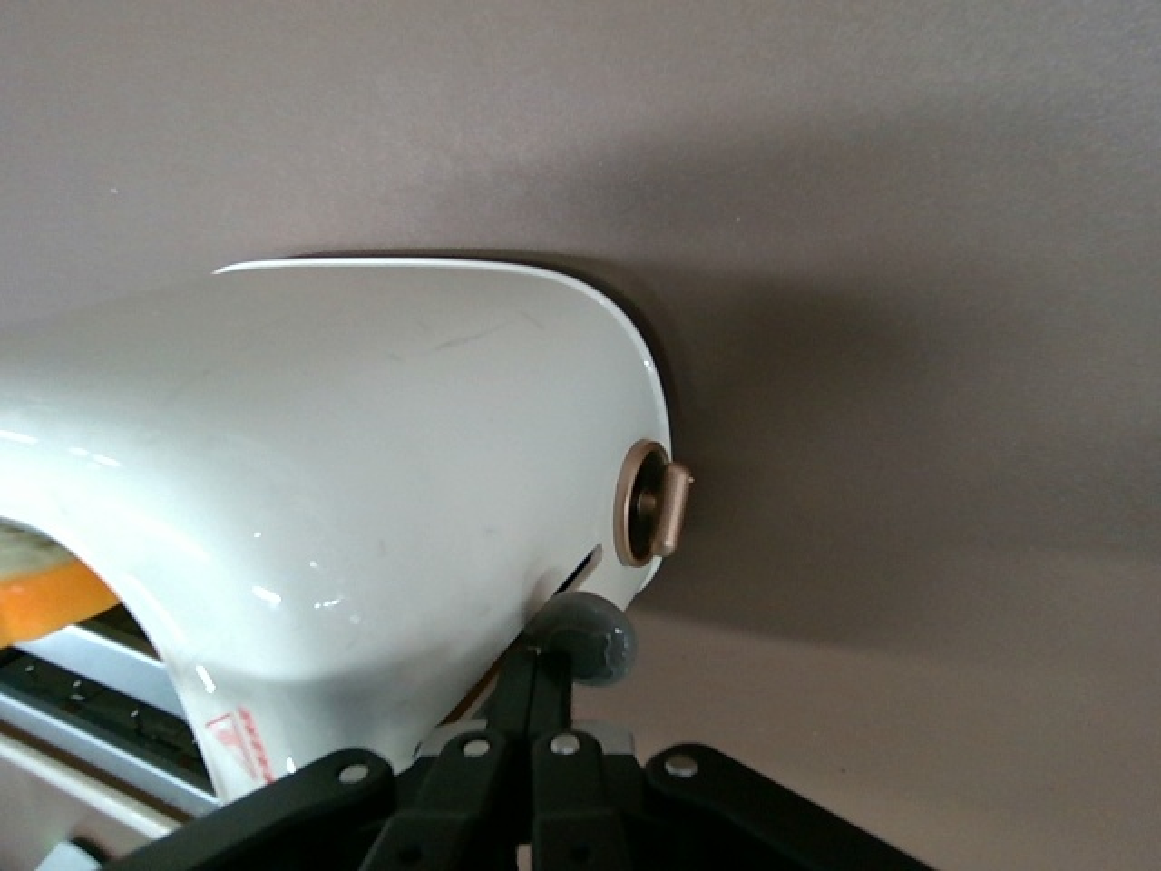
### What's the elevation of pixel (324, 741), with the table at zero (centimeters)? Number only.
15.9

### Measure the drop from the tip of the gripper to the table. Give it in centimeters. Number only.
12.0

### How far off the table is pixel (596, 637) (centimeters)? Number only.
11.1

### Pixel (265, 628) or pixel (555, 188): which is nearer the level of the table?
pixel (555, 188)

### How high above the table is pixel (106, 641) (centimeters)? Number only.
15.6

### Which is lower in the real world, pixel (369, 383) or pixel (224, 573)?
pixel (369, 383)

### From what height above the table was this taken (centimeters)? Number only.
22.2

